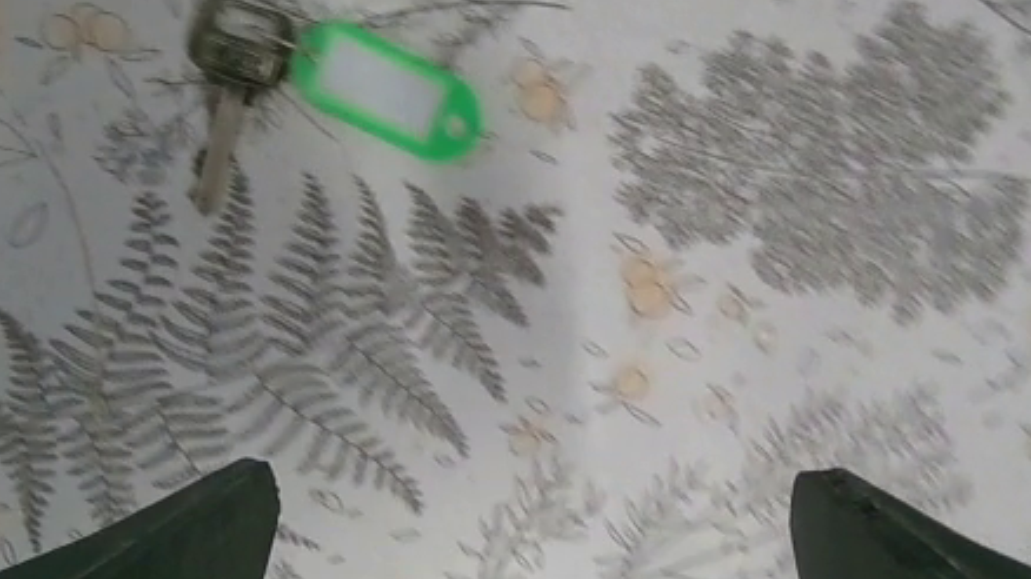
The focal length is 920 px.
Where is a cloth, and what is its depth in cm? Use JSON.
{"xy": [883, 168], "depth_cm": 26.2}
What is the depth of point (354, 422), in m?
0.241
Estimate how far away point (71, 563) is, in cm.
9.6
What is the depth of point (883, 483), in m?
0.277
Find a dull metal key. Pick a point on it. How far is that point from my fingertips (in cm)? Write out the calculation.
Where the fingertips would meet: at (528, 484), depth ≈ 14.9 cm
Dull metal key: at (241, 38), depth ≈ 22.0 cm
Ahead = object depth - fingertip depth = 22.0 - 14.9 = 7.1 cm
Right of the fingertips ≈ -7.1 cm
Down from the fingertips ≈ -9.9 cm
Straight-line distance = √(ahead² + right² + down²) = √(7.1² + (-7.1)² + (-9.9)²) = 14.1 cm
